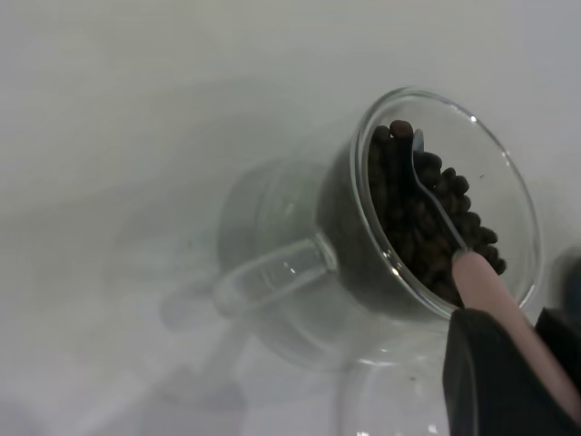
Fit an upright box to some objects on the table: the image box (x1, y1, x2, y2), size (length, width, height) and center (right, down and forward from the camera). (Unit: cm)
1. clear glass mug: [214, 88, 540, 365]; [11.6, 10.4, 7.8]; [2.9, 0.0, 22.0] cm

